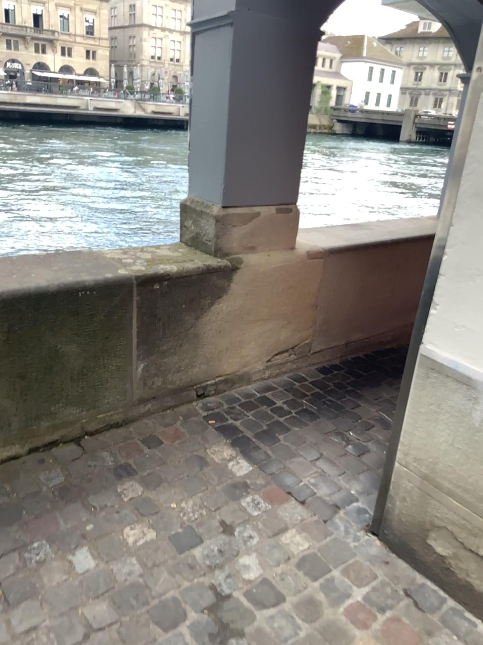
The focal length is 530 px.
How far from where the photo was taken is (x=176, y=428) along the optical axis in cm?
232

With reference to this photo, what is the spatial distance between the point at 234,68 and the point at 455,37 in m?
1.79

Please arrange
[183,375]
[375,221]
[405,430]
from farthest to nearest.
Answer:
[375,221] → [183,375] → [405,430]

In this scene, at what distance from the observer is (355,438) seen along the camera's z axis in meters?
2.34

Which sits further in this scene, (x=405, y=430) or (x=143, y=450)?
(x=143, y=450)

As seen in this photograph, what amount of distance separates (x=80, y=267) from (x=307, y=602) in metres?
1.44

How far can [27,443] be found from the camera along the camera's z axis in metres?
2.11

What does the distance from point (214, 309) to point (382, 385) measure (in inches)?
40.7

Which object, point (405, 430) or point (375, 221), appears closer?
point (405, 430)

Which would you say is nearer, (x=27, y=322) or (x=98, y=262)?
(x=27, y=322)

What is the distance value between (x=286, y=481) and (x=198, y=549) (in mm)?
471

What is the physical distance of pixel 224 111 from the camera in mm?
2279

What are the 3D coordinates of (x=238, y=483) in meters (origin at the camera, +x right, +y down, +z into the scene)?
(-0.01, 0.64, 2.01)

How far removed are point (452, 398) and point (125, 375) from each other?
1351mm

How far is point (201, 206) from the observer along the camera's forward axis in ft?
8.02

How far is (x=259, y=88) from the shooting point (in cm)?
229

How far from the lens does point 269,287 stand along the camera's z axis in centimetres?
261

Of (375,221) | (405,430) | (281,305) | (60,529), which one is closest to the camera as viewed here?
(405,430)

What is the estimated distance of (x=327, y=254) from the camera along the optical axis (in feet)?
9.14

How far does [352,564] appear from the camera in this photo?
1.69 meters

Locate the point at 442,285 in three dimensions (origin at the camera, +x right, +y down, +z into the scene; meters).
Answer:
(0.57, -0.09, 1.49)

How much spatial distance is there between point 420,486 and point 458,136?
1025 mm

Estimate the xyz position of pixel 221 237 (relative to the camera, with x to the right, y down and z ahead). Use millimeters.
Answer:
(-87, -358, 2424)
